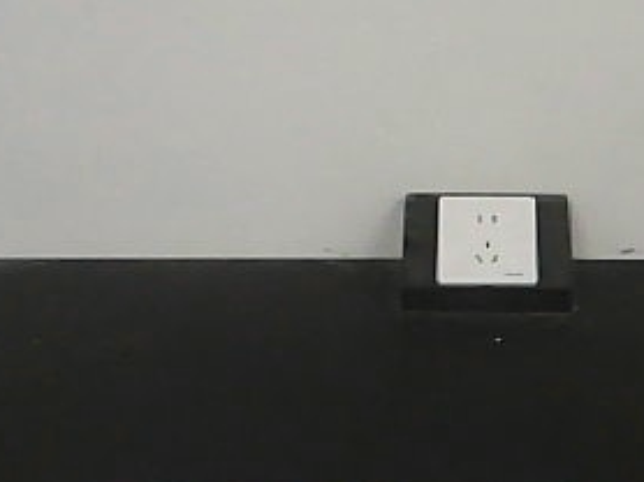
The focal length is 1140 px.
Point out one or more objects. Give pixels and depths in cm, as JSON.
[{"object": "black socket mounting box", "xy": [462, 253], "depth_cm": 97.2}]
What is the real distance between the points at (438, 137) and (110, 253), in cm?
32.5
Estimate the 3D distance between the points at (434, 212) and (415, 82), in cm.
11.4
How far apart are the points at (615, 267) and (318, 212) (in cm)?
27.5
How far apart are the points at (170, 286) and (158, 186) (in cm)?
9.0
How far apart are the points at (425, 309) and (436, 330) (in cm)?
2.3
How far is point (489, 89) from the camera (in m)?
0.987
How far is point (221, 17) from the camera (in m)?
0.950
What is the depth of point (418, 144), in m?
1.005
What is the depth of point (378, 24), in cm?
96.0
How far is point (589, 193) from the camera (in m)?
1.023
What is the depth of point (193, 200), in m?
1.023
